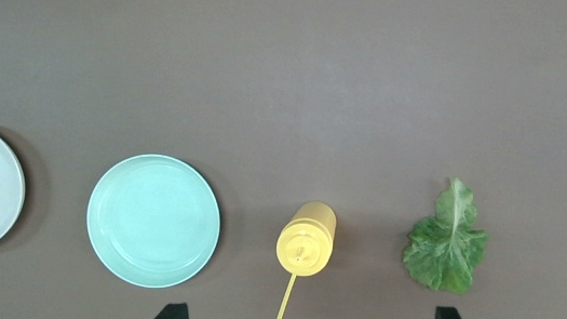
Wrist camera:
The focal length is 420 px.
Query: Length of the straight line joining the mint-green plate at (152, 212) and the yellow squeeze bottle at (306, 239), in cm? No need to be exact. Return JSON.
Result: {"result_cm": 30}
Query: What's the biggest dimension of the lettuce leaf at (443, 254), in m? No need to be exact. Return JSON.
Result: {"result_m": 0.16}
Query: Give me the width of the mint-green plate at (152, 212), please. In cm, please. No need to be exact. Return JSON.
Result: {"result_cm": 20}
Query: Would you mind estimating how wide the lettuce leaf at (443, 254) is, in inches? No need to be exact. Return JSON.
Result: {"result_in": 4}
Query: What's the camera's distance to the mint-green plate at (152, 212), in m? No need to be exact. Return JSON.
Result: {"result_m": 0.63}
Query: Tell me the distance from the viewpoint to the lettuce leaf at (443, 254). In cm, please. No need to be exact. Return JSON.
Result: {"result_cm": 61}
